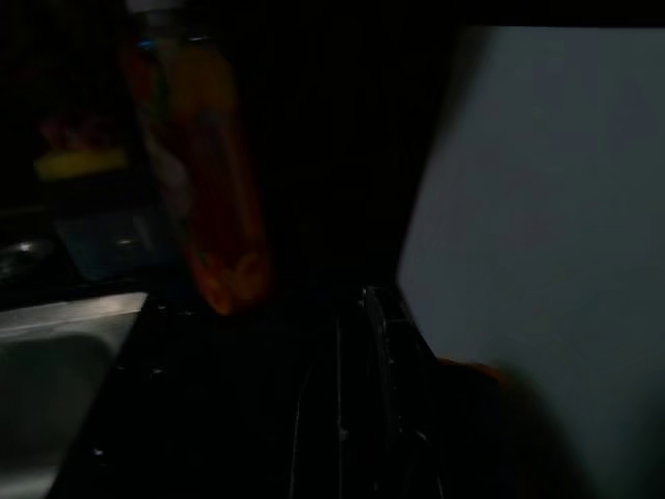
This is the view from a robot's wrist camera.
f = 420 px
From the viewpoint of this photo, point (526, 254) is 19.9 cm away.
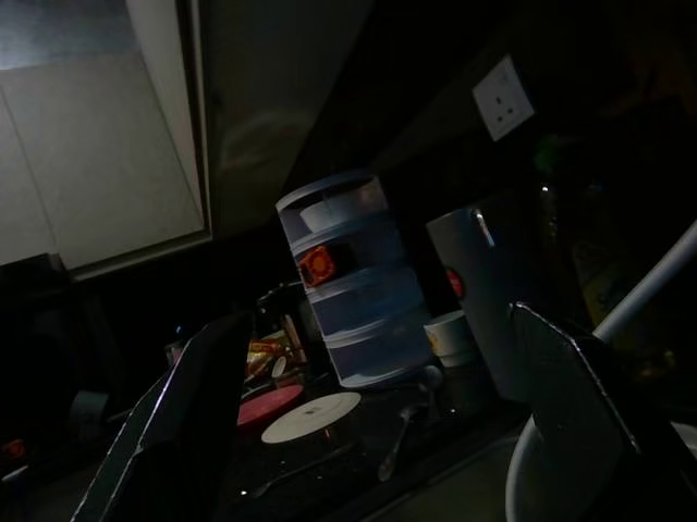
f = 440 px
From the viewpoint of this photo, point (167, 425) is 6.6 cm away.
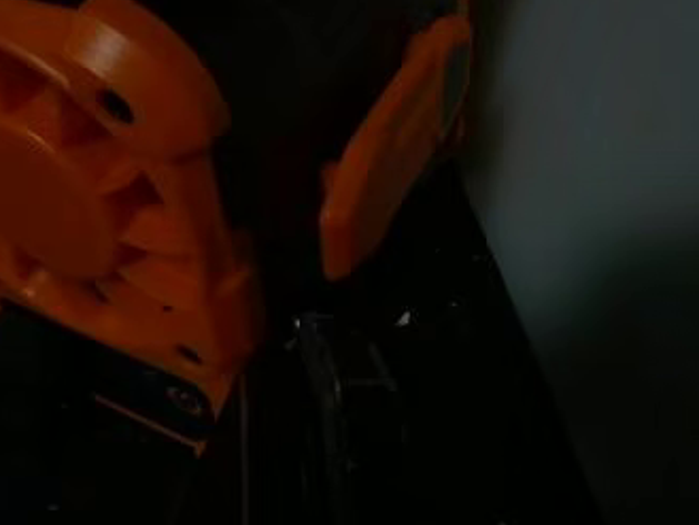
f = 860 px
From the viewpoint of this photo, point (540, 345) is 16.1 cm away.
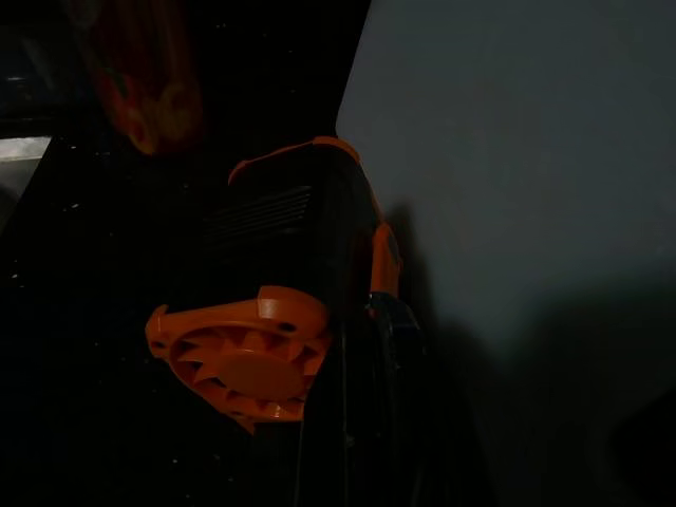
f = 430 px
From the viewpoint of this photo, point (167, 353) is 12.0 cm away.
